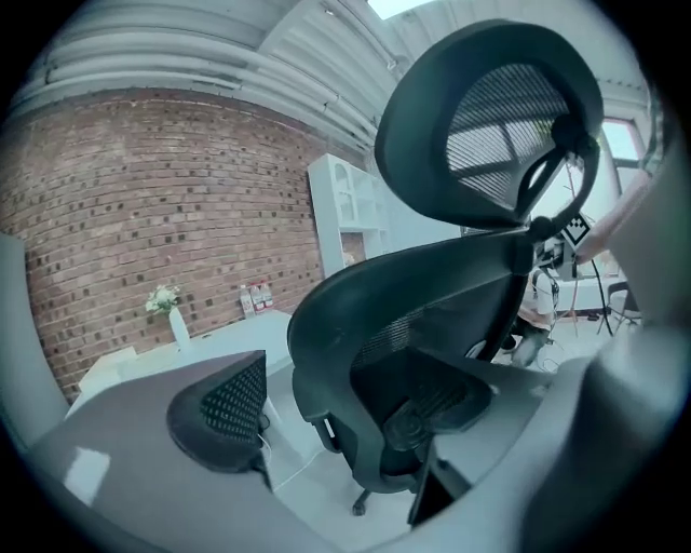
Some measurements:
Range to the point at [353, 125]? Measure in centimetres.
155 centimeters.
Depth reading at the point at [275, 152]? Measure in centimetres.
116 centimeters.
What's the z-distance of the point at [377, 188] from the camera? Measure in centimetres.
193 centimeters.
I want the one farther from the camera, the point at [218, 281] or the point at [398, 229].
The point at [398, 229].
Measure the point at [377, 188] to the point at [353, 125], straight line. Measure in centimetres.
84 centimeters.
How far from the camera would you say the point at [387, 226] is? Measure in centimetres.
205 centimeters.
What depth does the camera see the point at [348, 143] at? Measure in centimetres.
191 centimeters.
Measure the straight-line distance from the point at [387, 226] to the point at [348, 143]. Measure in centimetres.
130 centimeters.
